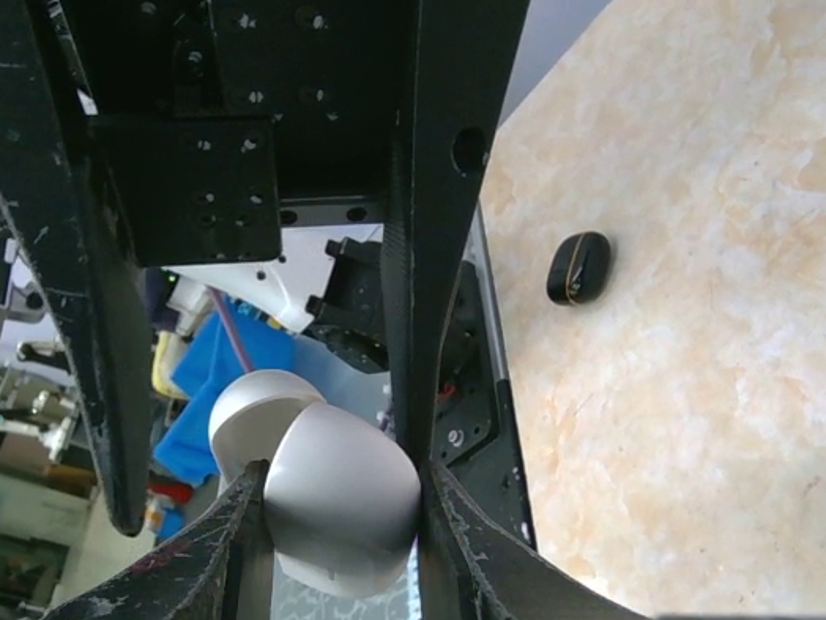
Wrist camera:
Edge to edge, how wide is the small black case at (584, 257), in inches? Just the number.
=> 1.5
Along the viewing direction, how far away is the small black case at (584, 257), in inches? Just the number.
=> 18.5
